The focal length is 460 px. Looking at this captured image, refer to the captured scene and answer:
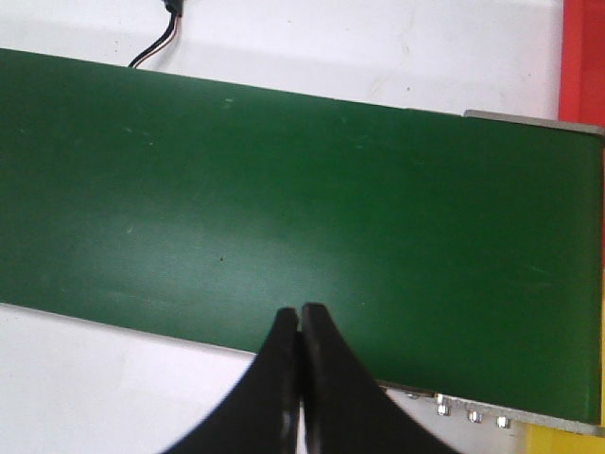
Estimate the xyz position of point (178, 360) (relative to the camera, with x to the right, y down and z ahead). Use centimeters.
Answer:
(-7.7, 9.2, 29.9)

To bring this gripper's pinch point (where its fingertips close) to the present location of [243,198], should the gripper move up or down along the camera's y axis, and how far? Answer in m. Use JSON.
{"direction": "up", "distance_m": 0.042}

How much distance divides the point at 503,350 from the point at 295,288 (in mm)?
105

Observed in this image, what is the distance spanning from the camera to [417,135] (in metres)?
0.26

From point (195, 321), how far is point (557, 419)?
177 millimetres

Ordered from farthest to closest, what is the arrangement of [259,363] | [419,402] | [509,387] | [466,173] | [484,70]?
[484,70]
[419,402]
[466,173]
[509,387]
[259,363]

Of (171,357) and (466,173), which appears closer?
(466,173)

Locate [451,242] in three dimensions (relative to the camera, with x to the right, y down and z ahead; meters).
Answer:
(0.079, 0.014, 0.243)

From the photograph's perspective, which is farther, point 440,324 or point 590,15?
point 590,15

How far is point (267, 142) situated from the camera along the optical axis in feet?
0.87

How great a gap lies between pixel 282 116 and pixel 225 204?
61 mm

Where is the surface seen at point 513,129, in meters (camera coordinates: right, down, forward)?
(0.119, -0.048, 0.260)

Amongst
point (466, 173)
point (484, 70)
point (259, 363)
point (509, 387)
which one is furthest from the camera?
point (484, 70)

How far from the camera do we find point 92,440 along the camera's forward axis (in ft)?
0.94

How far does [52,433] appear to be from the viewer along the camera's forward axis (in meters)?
0.29

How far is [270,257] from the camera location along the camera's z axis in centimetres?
24.5

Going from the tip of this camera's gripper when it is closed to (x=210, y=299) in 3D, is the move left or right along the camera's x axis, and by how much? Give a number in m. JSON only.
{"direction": "left", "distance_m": 0.049}

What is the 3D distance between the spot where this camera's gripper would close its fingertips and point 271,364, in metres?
0.03

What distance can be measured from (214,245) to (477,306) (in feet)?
0.45

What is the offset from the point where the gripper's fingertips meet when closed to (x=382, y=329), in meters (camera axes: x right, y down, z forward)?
(0.038, 0.024, 0.115)

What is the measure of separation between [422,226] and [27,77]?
24.9 cm

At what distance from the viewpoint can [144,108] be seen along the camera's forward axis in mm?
275

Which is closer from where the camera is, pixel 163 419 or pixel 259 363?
pixel 259 363

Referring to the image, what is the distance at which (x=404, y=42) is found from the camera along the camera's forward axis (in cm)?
36.5

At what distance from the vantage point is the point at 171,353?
0.987 feet

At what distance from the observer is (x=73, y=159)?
0.877 ft
